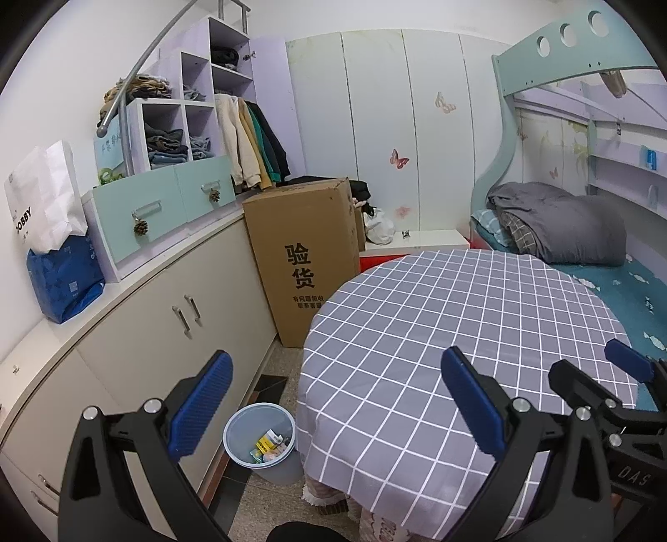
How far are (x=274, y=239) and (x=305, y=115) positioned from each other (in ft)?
3.14

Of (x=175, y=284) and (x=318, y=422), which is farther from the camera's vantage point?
(x=175, y=284)

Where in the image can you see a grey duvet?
(563, 225)

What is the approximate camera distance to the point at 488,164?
54.04 inches

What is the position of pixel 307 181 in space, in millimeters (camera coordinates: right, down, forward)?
(-165, -588, 1466)

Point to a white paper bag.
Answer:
(42,200)

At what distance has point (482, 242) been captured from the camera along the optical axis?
4.640 ft

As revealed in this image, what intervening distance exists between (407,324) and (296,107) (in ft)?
5.32

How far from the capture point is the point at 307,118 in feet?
4.70

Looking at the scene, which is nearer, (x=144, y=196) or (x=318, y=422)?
(x=318, y=422)

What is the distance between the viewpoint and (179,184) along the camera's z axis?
78.8 centimetres

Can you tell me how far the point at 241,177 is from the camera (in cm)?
113.0

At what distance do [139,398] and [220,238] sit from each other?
2.167 ft

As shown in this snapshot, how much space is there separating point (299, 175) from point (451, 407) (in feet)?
5.25

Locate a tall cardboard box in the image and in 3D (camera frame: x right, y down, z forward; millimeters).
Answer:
(304,259), at (-133, -86, 1122)

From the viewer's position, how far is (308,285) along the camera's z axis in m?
1.18

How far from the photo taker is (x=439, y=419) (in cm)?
22.1

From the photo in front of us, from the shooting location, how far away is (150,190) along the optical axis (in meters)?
0.65

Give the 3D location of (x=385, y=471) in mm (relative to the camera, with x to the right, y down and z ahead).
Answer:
(45, 175, 181)

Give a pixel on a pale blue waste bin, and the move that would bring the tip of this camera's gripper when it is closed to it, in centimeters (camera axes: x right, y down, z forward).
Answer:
(261, 442), offset (-27.4, 57.2, 65.1)

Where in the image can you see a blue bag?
(63,284)

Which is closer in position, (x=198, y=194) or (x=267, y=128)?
(x=198, y=194)
